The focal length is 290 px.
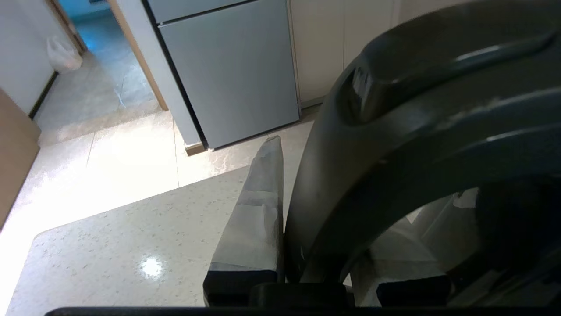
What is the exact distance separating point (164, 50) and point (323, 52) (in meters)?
0.81

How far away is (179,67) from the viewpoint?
1.36m

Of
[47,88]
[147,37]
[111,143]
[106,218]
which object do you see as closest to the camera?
[106,218]

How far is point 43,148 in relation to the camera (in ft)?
6.95

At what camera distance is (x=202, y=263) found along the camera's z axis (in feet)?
1.17

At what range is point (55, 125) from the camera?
2343 mm

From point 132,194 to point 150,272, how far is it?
4.797 feet

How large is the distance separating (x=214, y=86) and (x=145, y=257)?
4.034 ft

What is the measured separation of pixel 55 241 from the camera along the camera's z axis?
40.8 centimetres

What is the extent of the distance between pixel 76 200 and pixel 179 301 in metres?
1.73

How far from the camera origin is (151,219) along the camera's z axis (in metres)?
0.41

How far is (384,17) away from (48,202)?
220.2cm

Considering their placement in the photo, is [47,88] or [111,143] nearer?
[111,143]

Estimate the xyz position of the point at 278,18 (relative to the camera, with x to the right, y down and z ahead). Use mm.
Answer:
(-8, -642, 1281)

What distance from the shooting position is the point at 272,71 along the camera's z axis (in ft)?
4.92

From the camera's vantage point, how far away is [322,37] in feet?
4.89

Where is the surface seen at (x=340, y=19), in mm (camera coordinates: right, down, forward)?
(307, -723, 1455)

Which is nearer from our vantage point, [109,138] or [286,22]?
[286,22]

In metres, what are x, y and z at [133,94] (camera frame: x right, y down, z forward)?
(-1.307, -0.594, 2.542)

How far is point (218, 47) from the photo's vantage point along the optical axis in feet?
4.35

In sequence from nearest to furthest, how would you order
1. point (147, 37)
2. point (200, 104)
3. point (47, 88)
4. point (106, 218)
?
point (106, 218)
point (147, 37)
point (200, 104)
point (47, 88)

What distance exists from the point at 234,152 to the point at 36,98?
2.12 meters

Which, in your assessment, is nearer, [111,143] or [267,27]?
[267,27]
